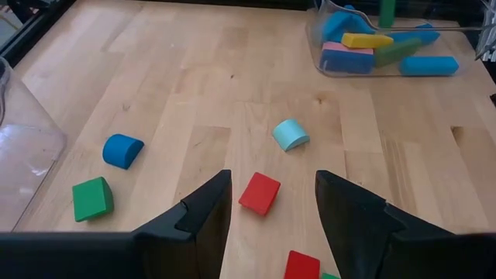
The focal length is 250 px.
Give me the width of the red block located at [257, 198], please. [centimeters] Roughly 3.0 cm.
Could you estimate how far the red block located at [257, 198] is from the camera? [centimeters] Roughly 24.8 cm.
